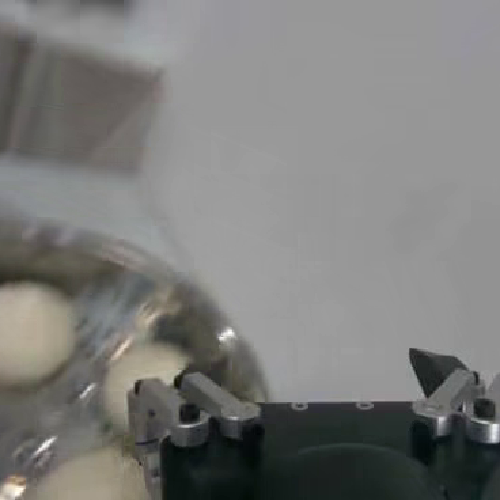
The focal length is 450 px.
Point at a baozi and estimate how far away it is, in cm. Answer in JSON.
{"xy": [16, 329], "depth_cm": 30.9}
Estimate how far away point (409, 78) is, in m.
0.48
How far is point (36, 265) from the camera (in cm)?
36.3
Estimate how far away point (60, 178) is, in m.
0.78
